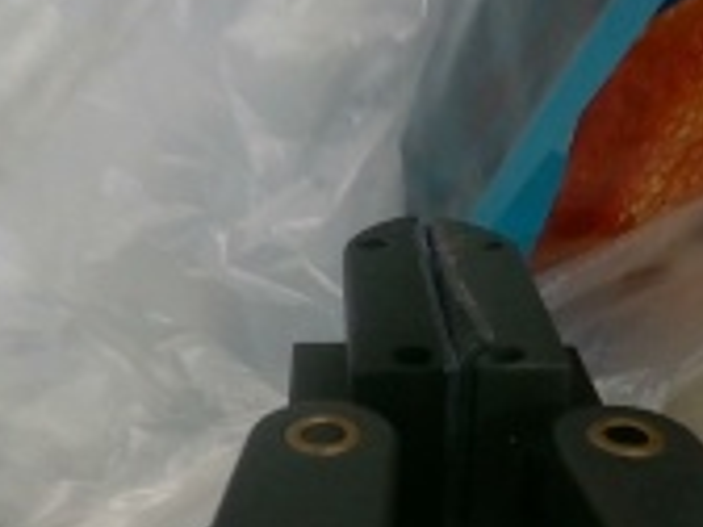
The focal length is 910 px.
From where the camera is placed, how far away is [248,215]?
19.3 cm

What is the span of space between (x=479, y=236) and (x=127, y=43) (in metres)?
0.13

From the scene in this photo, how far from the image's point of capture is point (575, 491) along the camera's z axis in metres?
0.07

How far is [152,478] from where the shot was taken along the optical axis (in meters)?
0.16

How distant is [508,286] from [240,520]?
0.04 metres

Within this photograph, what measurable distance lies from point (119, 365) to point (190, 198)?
42 millimetres

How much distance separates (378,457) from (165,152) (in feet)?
0.44

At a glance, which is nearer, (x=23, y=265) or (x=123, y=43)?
(x=23, y=265)

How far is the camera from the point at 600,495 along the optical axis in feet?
0.22

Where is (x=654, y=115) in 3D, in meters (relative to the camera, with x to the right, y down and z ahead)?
(0.039, -0.019, 0.117)

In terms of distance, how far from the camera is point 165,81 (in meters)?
0.21

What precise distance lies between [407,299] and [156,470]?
79mm

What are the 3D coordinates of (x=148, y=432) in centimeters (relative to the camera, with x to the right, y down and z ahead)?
(-3.6, 3.0, 16.0)

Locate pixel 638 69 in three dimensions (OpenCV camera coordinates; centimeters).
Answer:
(3.4, -2.3, 10.8)

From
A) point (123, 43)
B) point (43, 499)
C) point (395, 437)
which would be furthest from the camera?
point (123, 43)

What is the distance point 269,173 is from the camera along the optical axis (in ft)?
0.66

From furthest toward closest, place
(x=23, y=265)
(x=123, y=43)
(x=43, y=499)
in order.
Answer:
1. (x=123, y=43)
2. (x=23, y=265)
3. (x=43, y=499)

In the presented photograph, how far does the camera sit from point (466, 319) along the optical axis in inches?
3.60

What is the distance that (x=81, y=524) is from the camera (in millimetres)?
149

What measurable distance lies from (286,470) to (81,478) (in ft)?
0.30

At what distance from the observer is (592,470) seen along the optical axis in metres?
0.07

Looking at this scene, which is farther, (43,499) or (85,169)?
(85,169)
